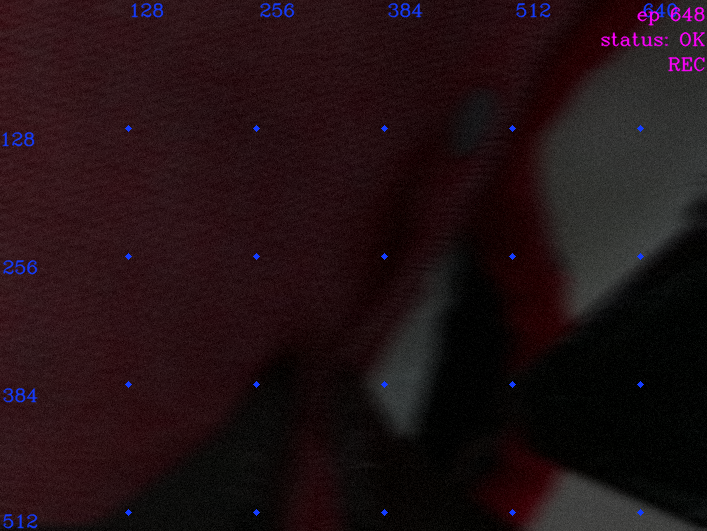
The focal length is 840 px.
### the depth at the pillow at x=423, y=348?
About 152 millimeters.

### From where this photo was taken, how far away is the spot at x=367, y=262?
About 141 millimeters.

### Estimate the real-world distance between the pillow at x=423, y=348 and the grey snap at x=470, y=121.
About 41 millimeters.

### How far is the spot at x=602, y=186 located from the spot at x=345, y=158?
About 97 millimeters.

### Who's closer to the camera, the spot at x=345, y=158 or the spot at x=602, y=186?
The spot at x=345, y=158.

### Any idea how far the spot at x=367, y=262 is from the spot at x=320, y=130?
About 23 millimeters.

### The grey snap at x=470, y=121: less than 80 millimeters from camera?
No.

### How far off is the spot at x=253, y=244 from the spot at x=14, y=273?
About 37 millimeters.

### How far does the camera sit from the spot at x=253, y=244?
About 136 millimeters.

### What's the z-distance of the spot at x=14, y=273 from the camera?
About 127 millimeters.

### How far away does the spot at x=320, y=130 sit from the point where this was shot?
About 136 millimeters.

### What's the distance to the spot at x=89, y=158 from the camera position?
About 128 millimeters.

